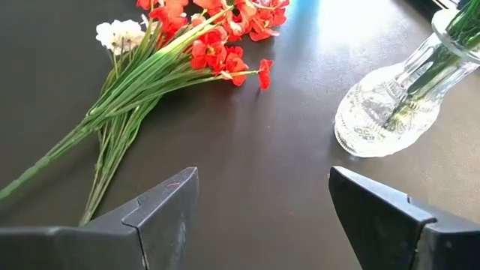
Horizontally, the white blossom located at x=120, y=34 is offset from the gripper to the left.
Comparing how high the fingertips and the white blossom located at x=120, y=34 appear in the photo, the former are lower.
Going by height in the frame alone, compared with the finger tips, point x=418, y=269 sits lower.
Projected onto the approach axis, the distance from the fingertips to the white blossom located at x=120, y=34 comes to 6.2 in.
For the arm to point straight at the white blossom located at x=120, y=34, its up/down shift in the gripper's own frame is 2.6 in up.
